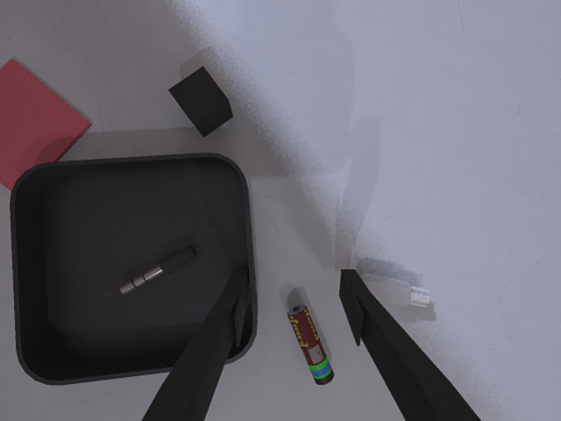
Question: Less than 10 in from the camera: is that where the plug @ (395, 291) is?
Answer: Yes

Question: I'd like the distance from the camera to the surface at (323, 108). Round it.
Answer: 19 cm

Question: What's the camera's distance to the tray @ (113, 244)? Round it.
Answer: 17 cm

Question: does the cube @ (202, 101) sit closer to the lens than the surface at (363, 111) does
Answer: Yes

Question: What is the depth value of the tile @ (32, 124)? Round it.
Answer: 17 cm

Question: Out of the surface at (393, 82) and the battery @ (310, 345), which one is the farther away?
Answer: The surface at (393, 82)

